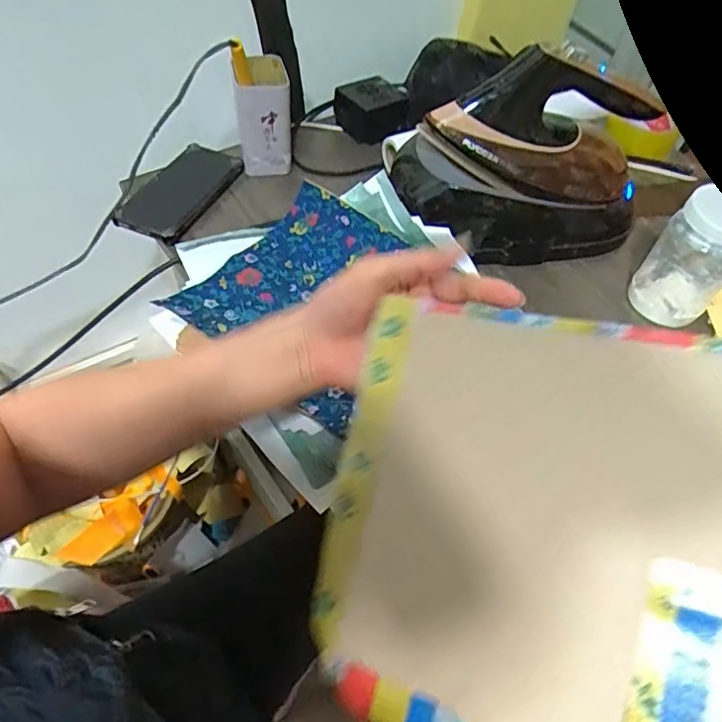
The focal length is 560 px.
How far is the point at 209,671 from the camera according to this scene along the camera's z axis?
465 millimetres

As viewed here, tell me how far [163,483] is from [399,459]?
0.73 meters

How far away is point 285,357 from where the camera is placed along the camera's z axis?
1.223 ft

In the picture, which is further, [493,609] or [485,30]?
[485,30]

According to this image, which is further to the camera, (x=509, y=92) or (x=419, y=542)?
(x=509, y=92)

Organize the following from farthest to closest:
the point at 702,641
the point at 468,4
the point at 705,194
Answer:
the point at 468,4 → the point at 705,194 → the point at 702,641

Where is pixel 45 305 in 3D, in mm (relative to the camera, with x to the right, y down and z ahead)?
(-408, -72, 719)

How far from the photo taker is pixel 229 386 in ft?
1.24

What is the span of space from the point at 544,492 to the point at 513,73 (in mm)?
430

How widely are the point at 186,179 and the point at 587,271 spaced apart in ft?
1.56

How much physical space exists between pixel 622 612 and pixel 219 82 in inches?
23.48

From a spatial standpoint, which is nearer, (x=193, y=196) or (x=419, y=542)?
(x=419, y=542)

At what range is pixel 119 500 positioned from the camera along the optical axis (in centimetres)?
86.9

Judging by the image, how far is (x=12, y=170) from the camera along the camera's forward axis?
2.025 ft

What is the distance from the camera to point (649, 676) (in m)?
0.22

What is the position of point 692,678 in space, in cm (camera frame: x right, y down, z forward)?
(12.9, 12.4, 21.7)

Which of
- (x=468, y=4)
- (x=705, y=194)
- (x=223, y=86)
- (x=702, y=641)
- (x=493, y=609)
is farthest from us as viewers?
(x=468, y=4)

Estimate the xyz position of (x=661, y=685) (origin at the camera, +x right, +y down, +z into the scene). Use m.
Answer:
(0.119, 0.129, 0.220)

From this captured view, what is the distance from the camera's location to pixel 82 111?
19.19 inches

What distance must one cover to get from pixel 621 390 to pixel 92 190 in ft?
2.22

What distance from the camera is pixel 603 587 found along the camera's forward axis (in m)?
0.23

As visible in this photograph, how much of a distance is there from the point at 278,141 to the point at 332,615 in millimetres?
534

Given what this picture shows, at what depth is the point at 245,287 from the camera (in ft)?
1.69
